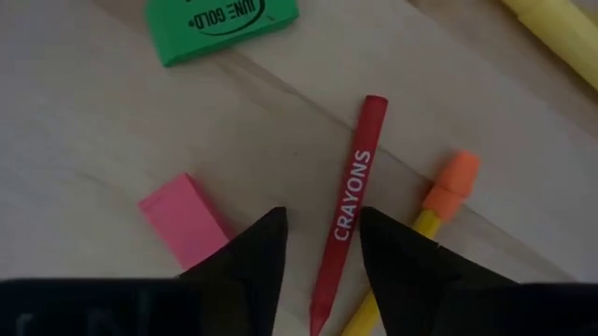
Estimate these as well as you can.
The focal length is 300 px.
Prompt: how should the end effector move to reach the red crayon, relative to itself
A rough figure will do.
Response: Estimate: 7 mm right, 7 mm up and 4 mm back.

Prompt: I need the approach-axis distance from the fingertips to the green eraser near (221, 22). A rough figure will do.
Response: 9 mm forward.

Prompt: Tell me the gap between the fingertips and the orange-tipped pencil. A rough figure will do.
Response: Roughly 36 mm.

Prompt: From fingertips to the pink eraser near (183, 219), what's the distance? A rough figure will do.
Response: 50 mm, roughly.

